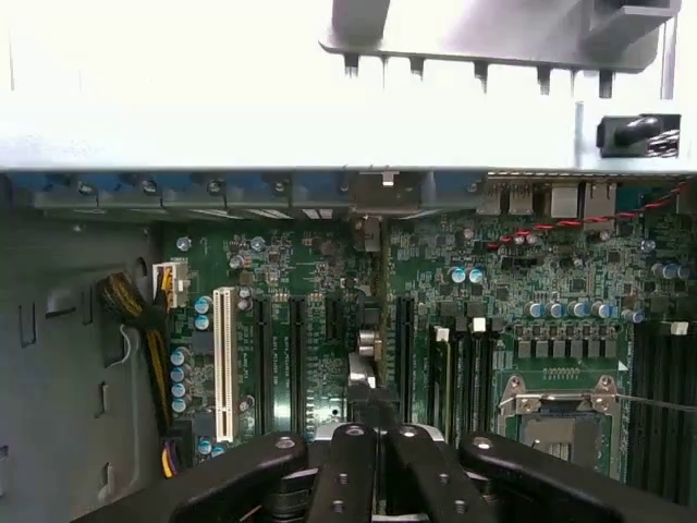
what is distance of pixel [448, 427] to the camera
Round it. Answer in a sentence.
Answer:
That's 25 cm.
Looking at this photo, what's the depth of pixel [684, 372]? Round it. Tell me briefly.
Answer:
Approximately 26 cm.
Guess how far pixel [93, 156] is from the lens. Round it. Tell me briefly.
Answer:
Depth: 9 cm.
Which is farther from the spot the photo was taken from, pixel [652, 71] or pixel [114, 155]? Answer in a sentence.
Answer:
My answer is pixel [652, 71].
From where the camera is, is pixel [440, 277] the more distant one compared to pixel [318, 112]?
Answer:
Yes
